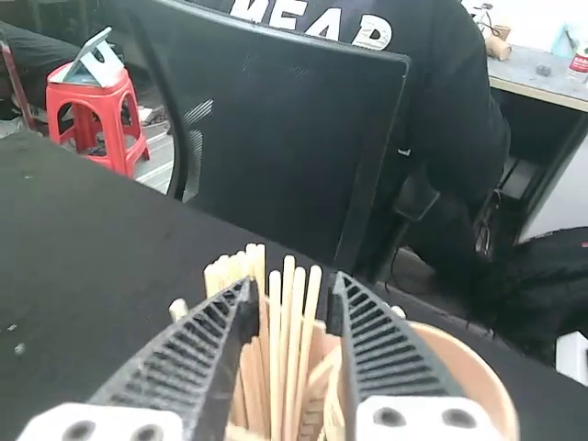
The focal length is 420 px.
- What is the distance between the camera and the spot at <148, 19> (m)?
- 0.60 m
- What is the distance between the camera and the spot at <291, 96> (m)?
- 0.56 m
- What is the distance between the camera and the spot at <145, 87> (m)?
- 2.04 m
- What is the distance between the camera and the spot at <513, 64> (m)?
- 1.22 m
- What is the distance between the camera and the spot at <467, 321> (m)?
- 1.26 m
